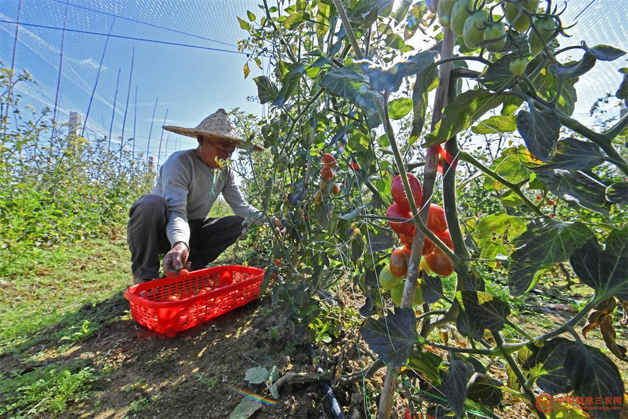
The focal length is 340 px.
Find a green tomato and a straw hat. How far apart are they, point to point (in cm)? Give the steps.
Green tomato: at (475, 29), depth: about 36.8 cm
Straw hat: at (214, 129), depth: about 118.7 cm
Offset across the image: about 53.2 cm
Depth offset = 118.7 - 36.8 = 81.9 cm
Distance = sqrt(offset across the image^2 + depth offset^2) = sqrt(53.2^2 + 81.9^2) = 97.7 cm
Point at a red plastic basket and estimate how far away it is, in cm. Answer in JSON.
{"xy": [195, 305], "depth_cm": 96.9}
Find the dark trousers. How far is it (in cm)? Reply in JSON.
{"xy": [159, 243], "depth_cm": 126.6}
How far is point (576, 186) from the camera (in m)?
0.395
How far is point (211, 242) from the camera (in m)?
1.448
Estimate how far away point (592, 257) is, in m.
0.373
